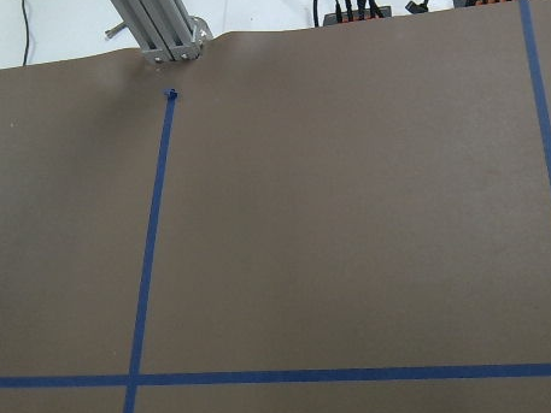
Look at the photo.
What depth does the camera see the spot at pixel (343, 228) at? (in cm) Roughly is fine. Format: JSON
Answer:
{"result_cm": 53}
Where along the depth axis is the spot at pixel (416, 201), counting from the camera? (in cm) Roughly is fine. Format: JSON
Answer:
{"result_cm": 53}
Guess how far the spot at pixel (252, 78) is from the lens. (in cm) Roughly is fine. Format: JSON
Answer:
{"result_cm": 65}
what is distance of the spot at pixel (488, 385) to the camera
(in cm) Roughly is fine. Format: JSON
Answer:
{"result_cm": 44}
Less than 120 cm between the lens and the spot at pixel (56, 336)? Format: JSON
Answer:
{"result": true}
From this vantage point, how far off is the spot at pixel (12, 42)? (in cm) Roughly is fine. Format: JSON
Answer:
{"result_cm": 95}
